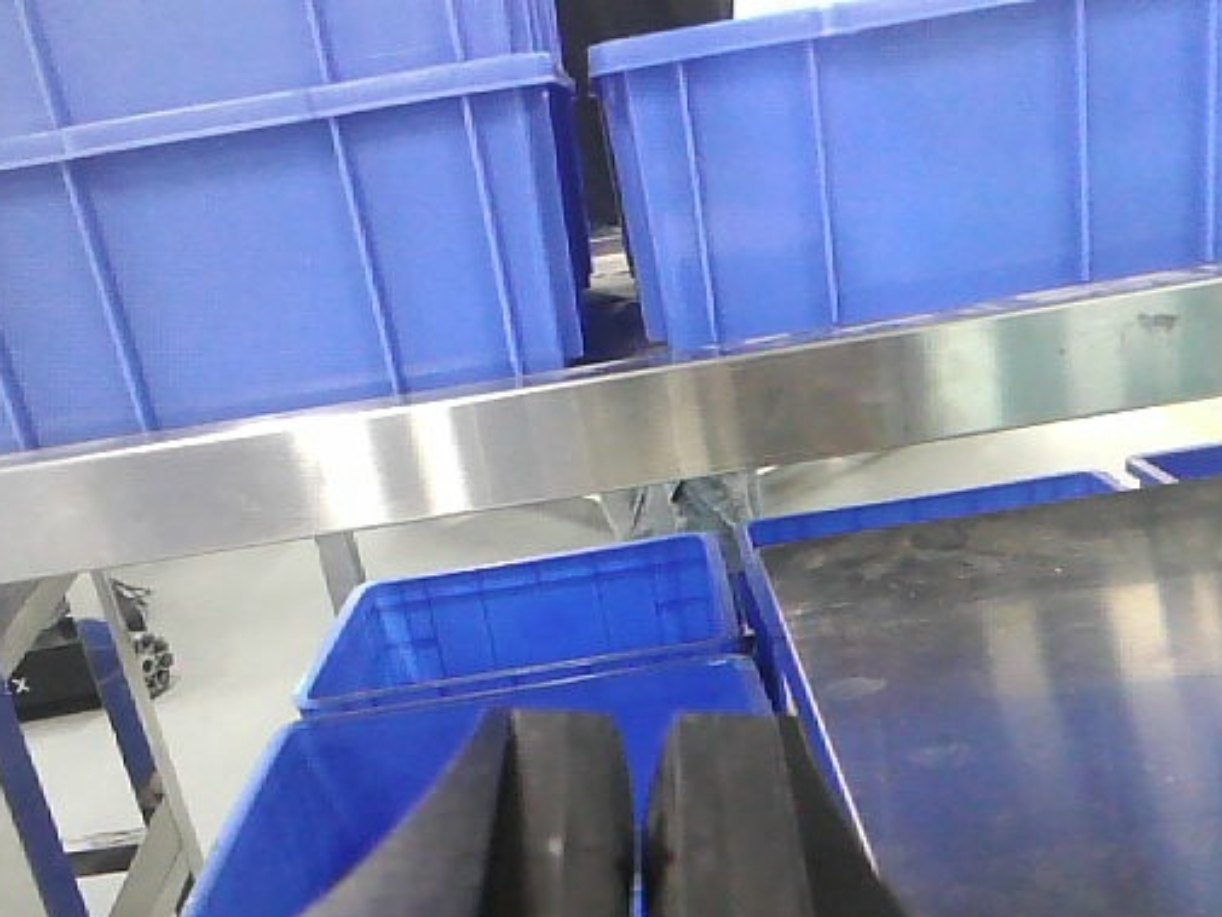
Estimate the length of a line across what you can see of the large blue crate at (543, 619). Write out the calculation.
Physical size ≈ 41.6 cm
Endpoints: (322, 655), (729, 590)
Apparent size = √((729 - 322)² + (655 - 590)²) = 412 px
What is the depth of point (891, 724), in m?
0.440
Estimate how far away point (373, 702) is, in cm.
109.9
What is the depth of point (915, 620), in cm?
51.6
